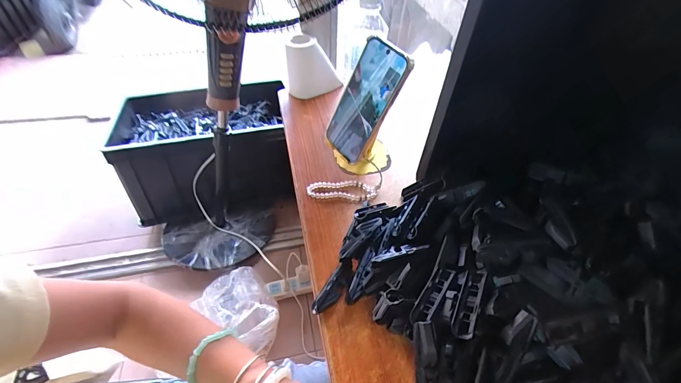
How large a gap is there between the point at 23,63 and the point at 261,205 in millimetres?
1869

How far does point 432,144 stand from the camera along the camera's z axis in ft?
1.439

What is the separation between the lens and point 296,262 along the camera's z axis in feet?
3.241

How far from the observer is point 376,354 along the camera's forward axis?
33.9 cm

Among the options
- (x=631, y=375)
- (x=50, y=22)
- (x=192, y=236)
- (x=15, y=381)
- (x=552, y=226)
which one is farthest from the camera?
(x=50, y=22)

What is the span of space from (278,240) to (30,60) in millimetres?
2024

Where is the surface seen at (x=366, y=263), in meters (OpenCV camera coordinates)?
(0.031, 0.087, 0.389)

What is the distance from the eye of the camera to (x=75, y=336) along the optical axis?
0.273m

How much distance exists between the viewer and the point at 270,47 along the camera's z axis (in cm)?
100.8

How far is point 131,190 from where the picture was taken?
3.288ft

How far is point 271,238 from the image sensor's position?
1095 mm

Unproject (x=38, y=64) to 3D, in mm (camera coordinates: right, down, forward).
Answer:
(-1788, -755, 1925)

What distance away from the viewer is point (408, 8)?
6.387 ft

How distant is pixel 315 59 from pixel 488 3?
14.48 inches

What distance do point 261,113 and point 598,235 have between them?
1.146 m

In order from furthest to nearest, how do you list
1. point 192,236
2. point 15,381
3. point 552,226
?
1. point 192,236
2. point 15,381
3. point 552,226

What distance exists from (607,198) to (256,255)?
0.870m

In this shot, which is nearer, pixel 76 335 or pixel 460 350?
pixel 76 335

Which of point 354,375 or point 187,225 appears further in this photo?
point 187,225

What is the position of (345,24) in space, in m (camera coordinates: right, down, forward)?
(0.009, -0.321, 0.623)

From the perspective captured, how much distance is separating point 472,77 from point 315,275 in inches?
12.04

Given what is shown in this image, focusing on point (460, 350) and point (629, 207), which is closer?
point (460, 350)

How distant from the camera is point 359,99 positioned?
0.460 m
